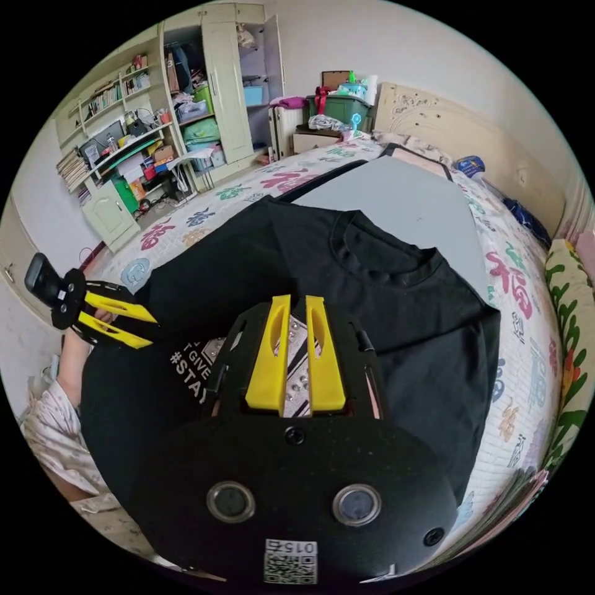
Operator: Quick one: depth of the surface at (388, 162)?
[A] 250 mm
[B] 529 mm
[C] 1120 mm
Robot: C
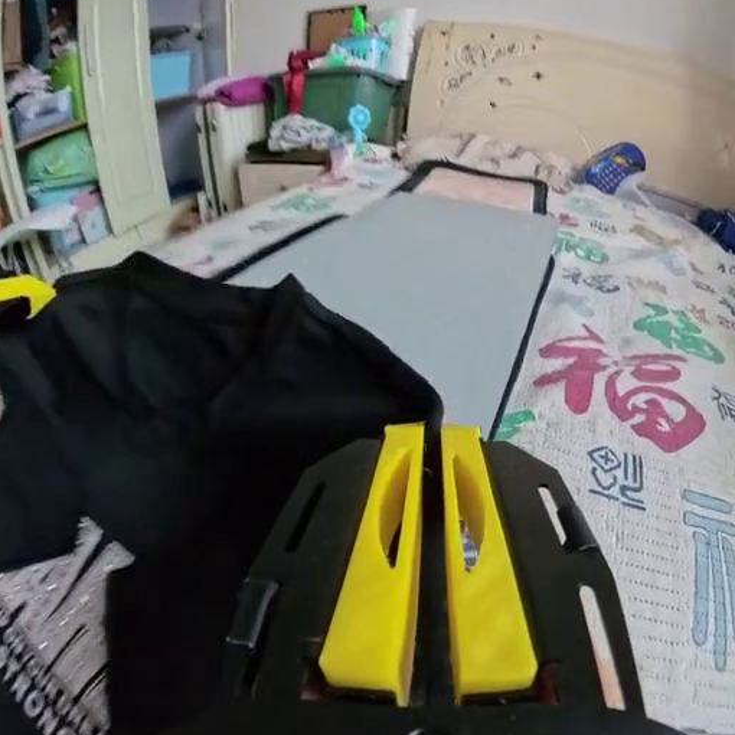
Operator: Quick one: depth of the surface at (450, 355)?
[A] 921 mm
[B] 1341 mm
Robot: A
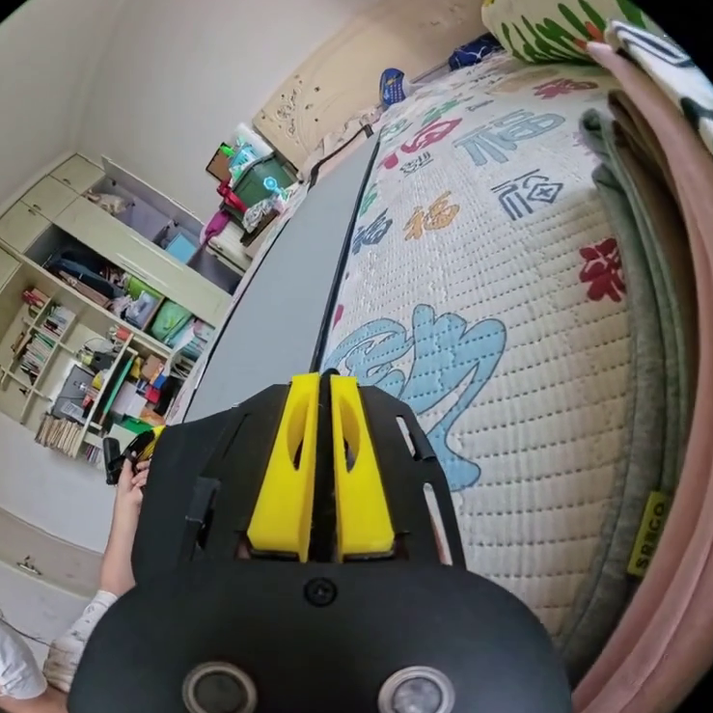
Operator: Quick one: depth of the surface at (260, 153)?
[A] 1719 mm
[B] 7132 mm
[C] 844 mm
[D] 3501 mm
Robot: D
